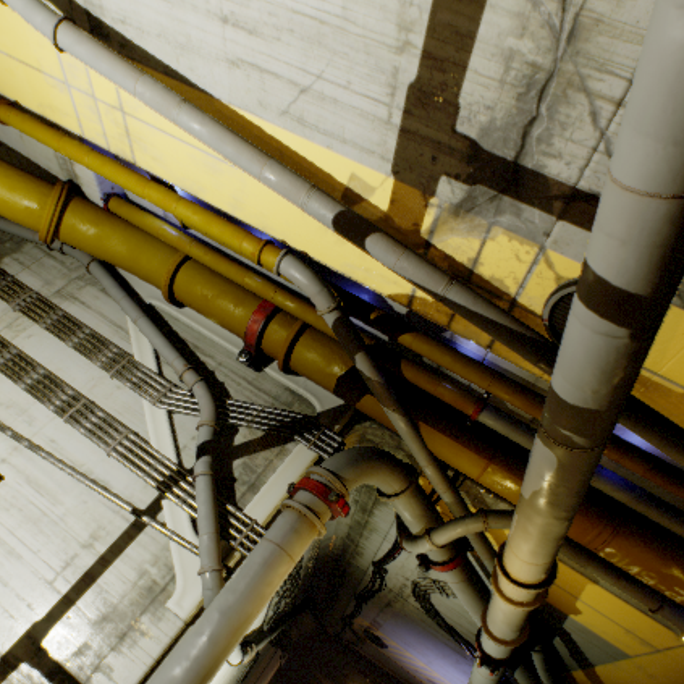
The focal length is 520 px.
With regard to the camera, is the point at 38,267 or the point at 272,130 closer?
the point at 272,130

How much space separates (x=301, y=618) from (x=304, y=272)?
51.3 ft

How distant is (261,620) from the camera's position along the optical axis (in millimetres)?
9437

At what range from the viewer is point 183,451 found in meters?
6.80

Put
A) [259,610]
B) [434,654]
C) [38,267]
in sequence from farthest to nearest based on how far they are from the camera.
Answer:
[434,654], [38,267], [259,610]

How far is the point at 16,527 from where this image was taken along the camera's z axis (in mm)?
5883

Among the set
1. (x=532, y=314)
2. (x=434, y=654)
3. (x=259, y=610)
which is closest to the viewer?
(x=532, y=314)

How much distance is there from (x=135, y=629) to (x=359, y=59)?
6.01m

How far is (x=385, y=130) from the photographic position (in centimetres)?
462

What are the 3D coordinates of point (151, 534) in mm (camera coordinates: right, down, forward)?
(-2375, 2391, 6030)

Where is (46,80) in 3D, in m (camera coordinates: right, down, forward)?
(-3.77, -3.28, 6.80)

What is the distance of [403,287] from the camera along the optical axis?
5.58 m

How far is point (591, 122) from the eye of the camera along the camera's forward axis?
376 centimetres

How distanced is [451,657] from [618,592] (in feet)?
23.7

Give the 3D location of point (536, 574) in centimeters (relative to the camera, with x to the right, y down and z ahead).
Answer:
(205, 248, 536)

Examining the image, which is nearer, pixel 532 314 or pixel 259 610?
pixel 532 314

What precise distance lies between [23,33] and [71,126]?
41.7 inches

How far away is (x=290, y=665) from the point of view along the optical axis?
20.3 meters

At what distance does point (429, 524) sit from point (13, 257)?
8139mm

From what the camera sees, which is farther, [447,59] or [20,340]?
[20,340]

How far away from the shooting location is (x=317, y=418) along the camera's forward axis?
7278 mm

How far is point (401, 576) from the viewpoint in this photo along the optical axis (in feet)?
35.2

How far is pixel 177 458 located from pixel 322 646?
631 inches
